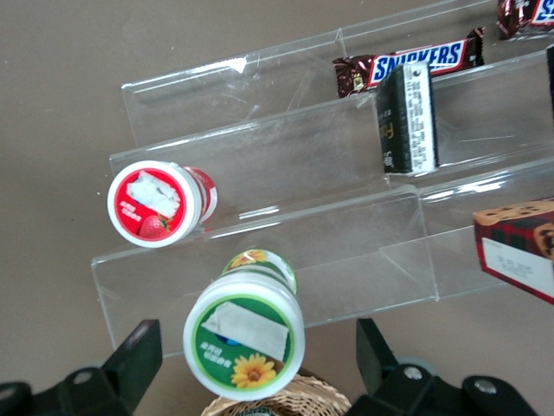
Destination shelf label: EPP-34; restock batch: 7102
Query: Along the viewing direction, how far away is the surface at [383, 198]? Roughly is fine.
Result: 23 centimetres
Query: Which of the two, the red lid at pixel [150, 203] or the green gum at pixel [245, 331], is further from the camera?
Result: The red lid
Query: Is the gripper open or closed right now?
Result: Open
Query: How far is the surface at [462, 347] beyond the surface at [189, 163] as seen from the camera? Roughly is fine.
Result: 10 centimetres
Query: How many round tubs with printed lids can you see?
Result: There are two round tubs with printed lids.
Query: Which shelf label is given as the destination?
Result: The destination shelf label is EPP-34.
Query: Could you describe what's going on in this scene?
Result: A clear plastic tiered rack sits on a brownish-grey surface, holding snack bars, small boxes and a round tub with a red-topped lid. Another tub, with a green top showing a yellow flower, is near two black gripper fingers at the bottom, with part of a woven basket below it.
